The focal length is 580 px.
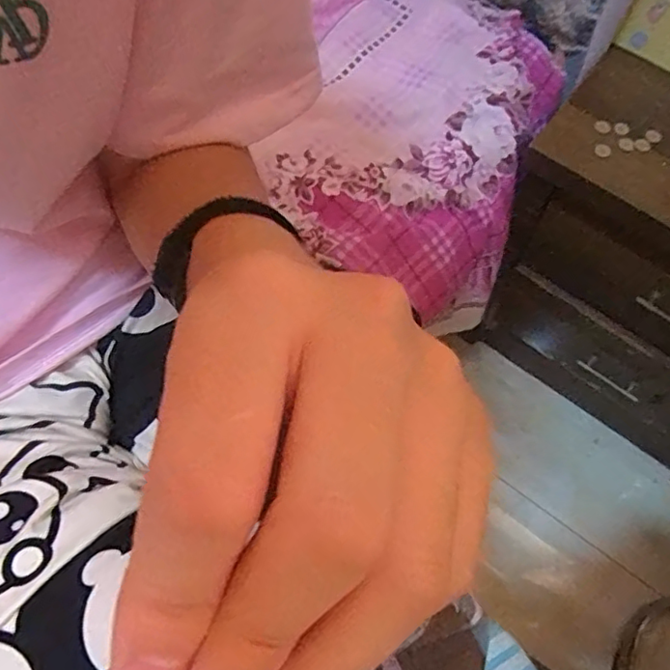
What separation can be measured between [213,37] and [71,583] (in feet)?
0.859

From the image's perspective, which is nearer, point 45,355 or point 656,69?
point 45,355

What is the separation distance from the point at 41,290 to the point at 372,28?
0.504m

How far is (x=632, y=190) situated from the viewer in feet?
1.758

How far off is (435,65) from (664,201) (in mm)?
276

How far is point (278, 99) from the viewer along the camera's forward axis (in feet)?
1.094

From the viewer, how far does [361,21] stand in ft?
2.210

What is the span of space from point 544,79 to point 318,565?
68.7 centimetres

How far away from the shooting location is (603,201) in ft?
1.867

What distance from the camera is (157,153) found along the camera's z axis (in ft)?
1.075

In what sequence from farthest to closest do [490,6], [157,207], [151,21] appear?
1. [490,6]
2. [157,207]
3. [151,21]

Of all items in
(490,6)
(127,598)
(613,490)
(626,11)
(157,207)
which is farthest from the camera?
(613,490)

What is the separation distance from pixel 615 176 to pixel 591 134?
5.6 centimetres

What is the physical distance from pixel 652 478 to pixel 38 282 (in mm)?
918

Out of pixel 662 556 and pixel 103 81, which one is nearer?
pixel 103 81

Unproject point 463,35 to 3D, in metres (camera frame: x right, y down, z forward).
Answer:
(0.146, -0.335, 0.641)

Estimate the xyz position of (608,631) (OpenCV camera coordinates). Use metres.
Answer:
(0.417, 0.451, 0.850)

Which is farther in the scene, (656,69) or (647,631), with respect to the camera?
(647,631)

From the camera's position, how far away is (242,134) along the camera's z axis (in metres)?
0.328

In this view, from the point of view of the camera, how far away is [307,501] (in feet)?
0.312

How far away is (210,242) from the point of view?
0.873 ft

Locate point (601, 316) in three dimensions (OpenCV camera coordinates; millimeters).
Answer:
(342, -24, 717)

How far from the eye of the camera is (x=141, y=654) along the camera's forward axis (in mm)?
102
